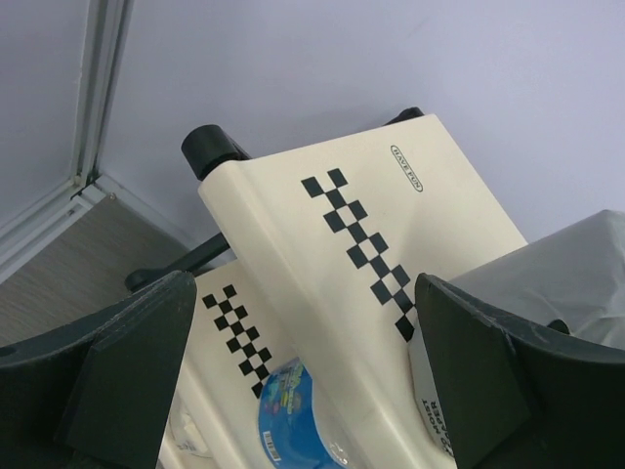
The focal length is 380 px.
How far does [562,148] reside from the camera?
0.36 meters

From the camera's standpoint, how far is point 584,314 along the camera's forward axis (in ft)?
0.42

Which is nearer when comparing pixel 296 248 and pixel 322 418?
pixel 296 248

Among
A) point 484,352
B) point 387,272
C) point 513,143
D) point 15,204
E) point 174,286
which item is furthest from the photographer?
point 15,204

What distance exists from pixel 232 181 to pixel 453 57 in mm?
261

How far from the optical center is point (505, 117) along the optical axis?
1.184ft

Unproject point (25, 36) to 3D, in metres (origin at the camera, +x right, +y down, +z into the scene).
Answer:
(-0.255, -0.177, 0.337)

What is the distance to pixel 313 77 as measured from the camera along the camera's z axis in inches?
15.79

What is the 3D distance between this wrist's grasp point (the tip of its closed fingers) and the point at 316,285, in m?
0.04

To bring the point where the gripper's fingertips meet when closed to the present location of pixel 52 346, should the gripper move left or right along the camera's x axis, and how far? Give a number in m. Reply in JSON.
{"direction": "left", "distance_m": 0.050}

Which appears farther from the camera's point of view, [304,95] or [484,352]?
[304,95]

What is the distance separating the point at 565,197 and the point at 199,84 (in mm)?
423

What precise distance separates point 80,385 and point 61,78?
45.9 centimetres

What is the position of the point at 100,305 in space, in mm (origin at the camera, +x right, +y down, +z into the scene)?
(-297, 95, 529)

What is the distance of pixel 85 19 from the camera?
384mm

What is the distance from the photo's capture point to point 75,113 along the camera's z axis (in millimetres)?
487

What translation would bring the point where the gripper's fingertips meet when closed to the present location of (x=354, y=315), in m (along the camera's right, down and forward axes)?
(0.024, 0.022, 0.048)

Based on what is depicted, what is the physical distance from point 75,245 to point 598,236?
60.5cm

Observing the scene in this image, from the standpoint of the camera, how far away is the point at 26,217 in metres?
0.54

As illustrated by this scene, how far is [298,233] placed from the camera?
20.2 centimetres

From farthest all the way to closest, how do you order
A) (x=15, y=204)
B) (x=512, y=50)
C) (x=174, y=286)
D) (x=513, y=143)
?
(x=15, y=204)
(x=513, y=143)
(x=512, y=50)
(x=174, y=286)

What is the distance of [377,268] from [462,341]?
121 mm

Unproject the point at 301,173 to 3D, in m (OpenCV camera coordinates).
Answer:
(-0.007, -0.037, 0.226)

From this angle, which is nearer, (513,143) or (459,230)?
(459,230)

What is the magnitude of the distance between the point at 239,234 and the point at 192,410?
0.712 feet

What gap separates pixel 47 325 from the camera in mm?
485

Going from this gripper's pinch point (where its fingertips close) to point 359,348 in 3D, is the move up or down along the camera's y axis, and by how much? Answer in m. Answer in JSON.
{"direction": "down", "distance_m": 0.037}
